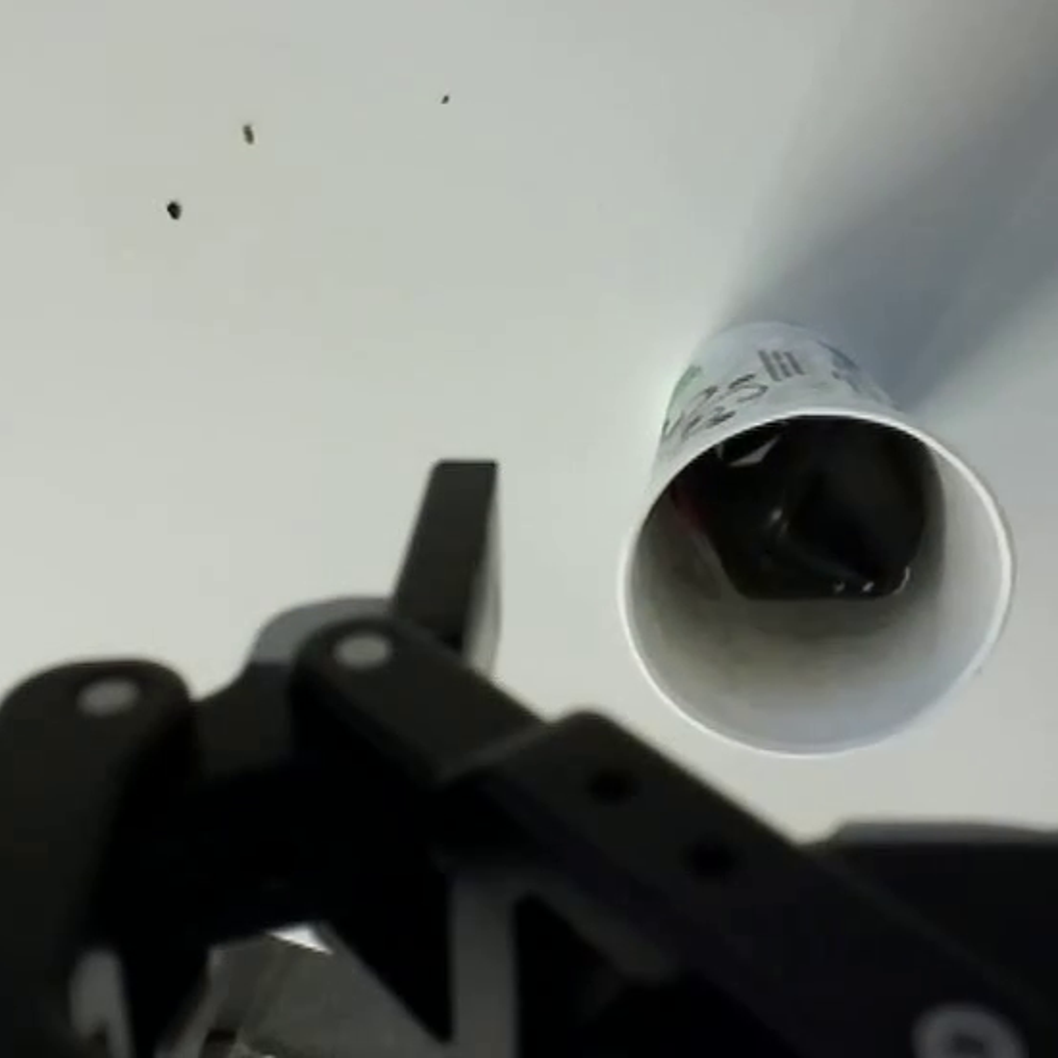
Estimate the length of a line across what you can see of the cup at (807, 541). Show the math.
True size ≈ 9.6 cm
Opposite edges: (666, 699), (914, 423)
Apparent size = √((914 - 666)² + (699 - 423)²) = 371 px
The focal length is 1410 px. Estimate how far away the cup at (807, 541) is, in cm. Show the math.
Distance from the camera = focal length · true size / apparent size = 1410 · 9.6 / 371 = 36.5 cm
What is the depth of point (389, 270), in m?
0.412
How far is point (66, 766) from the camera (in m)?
0.099
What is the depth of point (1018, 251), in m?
0.410
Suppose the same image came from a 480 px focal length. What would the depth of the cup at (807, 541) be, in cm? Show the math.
Distance from the camera = focal length · true size / apparent size = 480 · 9.6 / 371 = 12.4 cm
